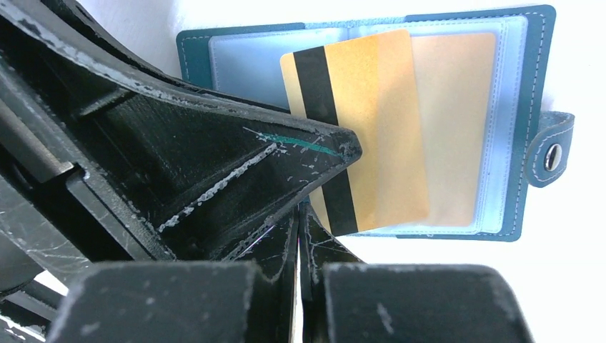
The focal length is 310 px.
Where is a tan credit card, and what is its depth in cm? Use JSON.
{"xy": [350, 76], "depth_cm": 13.2}
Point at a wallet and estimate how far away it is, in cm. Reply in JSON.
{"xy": [518, 136], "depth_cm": 13.5}
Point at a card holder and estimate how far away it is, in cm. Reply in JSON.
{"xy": [243, 73], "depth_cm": 14.4}
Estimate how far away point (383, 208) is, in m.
0.15
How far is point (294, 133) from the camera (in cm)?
11.2
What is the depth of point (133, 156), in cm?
9.2
